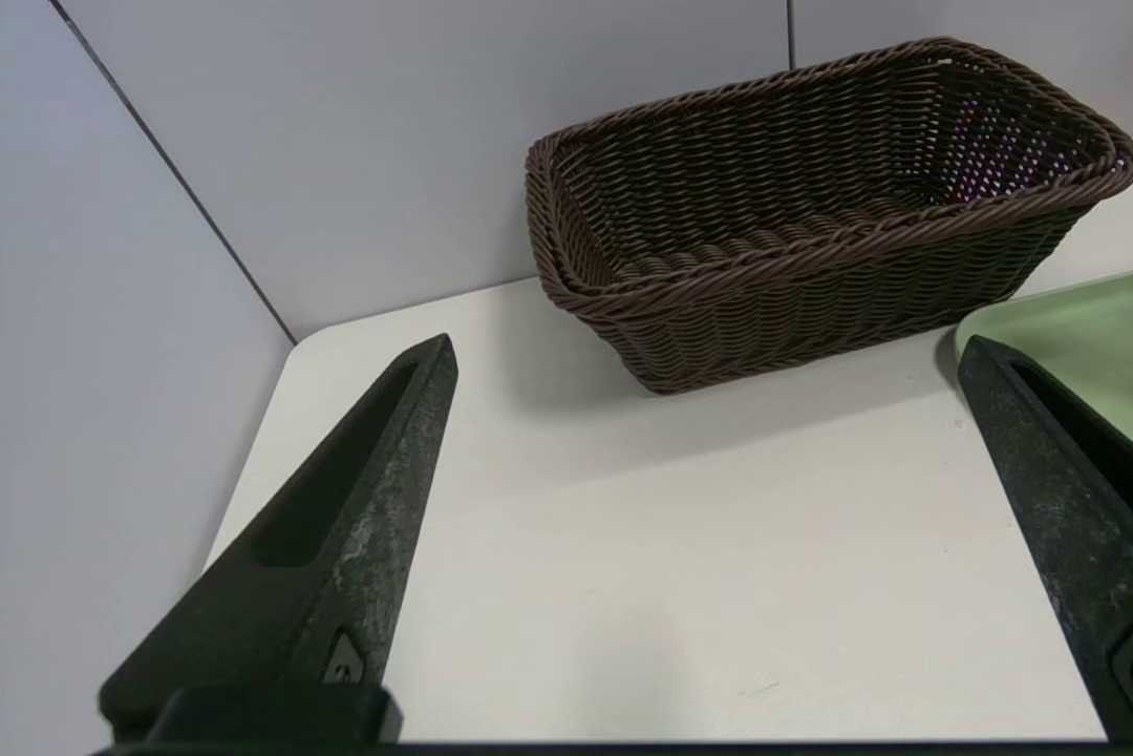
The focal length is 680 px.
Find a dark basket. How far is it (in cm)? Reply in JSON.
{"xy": [782, 218], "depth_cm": 48.6}
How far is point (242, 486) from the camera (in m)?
0.412
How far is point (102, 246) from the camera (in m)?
0.358
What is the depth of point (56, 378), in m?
0.315
